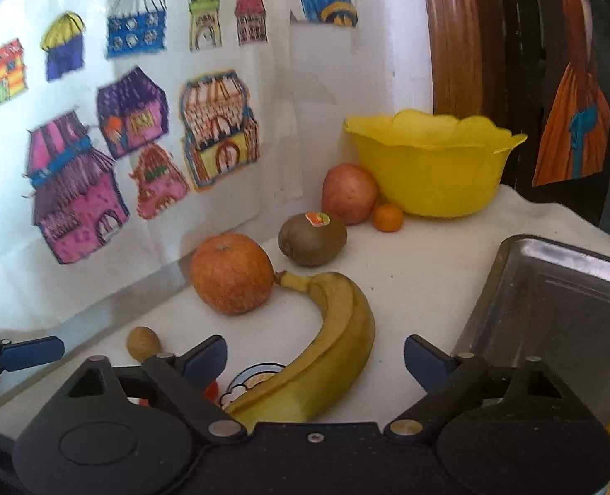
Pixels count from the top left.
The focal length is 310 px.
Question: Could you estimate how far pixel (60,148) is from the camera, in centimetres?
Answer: approx. 16.6 centimetres

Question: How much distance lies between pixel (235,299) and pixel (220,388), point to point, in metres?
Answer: approx. 0.066 metres

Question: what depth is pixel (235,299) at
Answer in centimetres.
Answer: approx. 22.1 centimetres

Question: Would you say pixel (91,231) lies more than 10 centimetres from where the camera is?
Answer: yes

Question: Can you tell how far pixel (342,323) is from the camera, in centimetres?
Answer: approx. 17.8 centimetres

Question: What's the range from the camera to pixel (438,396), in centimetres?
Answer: approx. 6.4 centimetres

